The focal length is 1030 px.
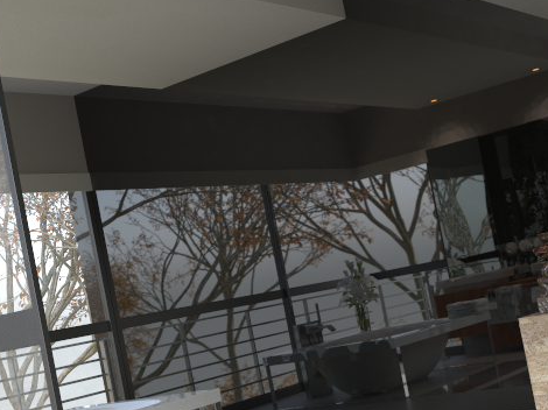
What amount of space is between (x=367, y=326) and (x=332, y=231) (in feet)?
2.35

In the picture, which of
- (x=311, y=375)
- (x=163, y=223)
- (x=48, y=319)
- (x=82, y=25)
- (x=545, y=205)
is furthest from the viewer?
(x=48, y=319)

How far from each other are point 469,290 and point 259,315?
168 centimetres

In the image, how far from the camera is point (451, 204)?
22.5 feet

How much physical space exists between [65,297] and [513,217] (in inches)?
717

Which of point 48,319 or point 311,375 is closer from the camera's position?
point 311,375

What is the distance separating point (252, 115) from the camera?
7.70 m

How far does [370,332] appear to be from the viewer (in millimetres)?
7204

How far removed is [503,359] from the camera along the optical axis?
21.9 feet

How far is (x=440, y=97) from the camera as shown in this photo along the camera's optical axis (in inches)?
271

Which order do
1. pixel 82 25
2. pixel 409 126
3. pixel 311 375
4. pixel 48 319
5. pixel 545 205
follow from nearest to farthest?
pixel 82 25 < pixel 545 205 < pixel 409 126 < pixel 311 375 < pixel 48 319

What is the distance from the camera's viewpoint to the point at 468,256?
267 inches

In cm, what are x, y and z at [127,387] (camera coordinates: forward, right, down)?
(849, -122, 152)

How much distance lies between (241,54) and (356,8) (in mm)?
921

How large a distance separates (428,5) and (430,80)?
483 millimetres

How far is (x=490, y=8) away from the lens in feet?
21.9

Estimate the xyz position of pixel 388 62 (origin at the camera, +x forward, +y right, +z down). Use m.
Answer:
(7.07, 0.76, -0.94)

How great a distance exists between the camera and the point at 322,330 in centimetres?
742

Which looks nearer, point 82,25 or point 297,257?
point 82,25

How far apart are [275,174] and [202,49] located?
1.05 meters

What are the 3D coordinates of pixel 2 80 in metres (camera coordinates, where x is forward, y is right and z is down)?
(7.77, -2.05, -0.94)

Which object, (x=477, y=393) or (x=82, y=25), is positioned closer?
(x=82, y=25)

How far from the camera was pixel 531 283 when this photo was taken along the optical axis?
21.5 ft
